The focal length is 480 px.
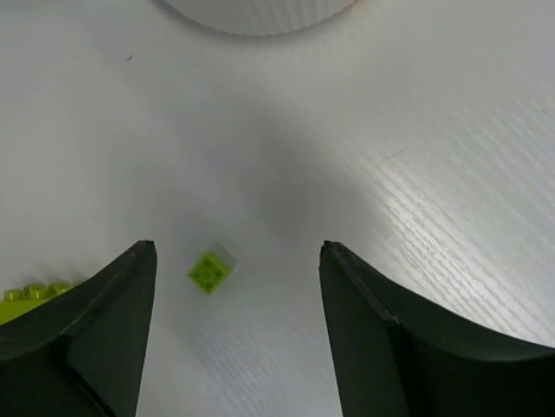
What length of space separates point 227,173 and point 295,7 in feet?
0.315

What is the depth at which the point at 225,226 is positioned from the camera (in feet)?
0.843

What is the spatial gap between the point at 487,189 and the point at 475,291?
5.0 cm

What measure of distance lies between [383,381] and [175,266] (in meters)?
0.188

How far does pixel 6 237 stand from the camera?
0.274 meters

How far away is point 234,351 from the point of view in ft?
0.842

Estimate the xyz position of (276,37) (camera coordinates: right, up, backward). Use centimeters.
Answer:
(-0.1, 9.2, -25.2)

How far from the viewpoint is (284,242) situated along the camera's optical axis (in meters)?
0.253

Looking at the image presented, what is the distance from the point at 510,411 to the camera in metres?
0.054

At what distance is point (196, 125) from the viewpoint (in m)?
0.259

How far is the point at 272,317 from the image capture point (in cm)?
25.4

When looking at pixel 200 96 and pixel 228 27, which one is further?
pixel 200 96

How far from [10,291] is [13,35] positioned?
15.2 centimetres

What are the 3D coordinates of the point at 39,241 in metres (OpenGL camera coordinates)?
(-0.139, -0.019, -0.272)

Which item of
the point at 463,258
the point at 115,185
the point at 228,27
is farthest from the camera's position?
the point at 115,185

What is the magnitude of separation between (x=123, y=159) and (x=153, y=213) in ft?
0.116

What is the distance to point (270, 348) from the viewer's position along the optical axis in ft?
0.834

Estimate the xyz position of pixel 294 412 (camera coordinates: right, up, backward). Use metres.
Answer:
(0.008, -0.105, -0.253)

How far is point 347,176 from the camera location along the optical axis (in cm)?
24.8

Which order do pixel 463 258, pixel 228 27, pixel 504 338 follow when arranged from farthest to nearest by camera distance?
pixel 463 258 → pixel 228 27 → pixel 504 338

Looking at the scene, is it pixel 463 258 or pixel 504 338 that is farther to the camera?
pixel 463 258

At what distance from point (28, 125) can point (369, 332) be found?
0.253 metres
